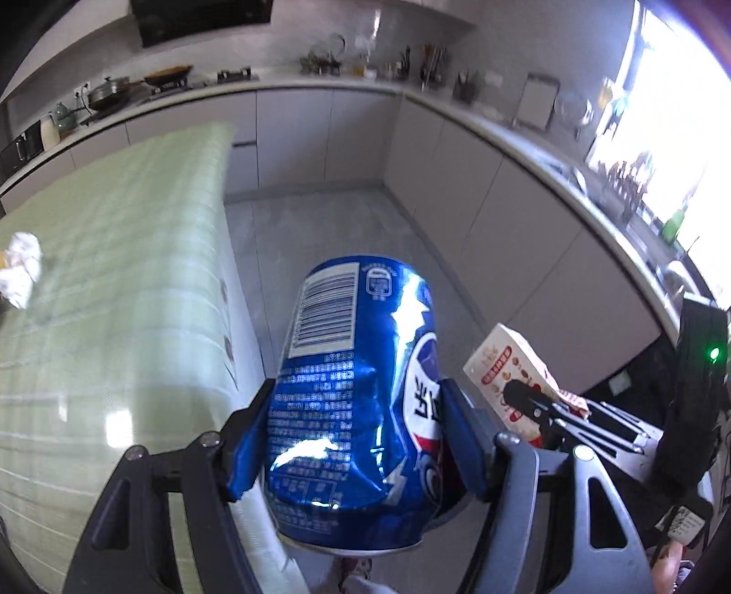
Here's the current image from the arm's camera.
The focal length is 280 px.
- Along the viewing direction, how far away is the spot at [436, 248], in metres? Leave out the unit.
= 1.50
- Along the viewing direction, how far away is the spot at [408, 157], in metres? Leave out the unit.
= 1.48
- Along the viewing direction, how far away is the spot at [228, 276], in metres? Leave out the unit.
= 0.49
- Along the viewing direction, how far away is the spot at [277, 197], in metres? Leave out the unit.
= 1.72
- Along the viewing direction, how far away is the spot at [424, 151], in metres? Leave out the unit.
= 1.33
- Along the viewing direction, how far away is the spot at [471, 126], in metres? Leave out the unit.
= 0.96
